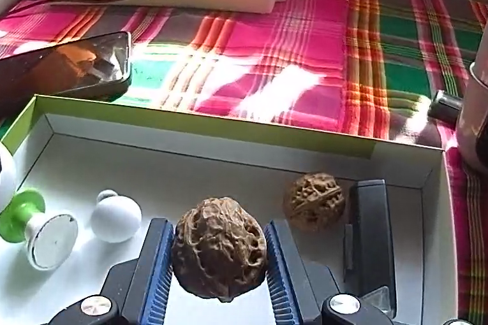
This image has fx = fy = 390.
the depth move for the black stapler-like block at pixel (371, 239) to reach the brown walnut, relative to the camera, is closer
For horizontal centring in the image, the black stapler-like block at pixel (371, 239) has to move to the left.
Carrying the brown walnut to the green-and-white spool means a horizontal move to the left in the frame.
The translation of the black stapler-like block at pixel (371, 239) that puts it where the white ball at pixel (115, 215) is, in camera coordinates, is 11.5 centimetres to the left, 0.7 centimetres up and 2.4 centimetres forward.
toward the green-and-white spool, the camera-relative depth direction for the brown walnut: farther
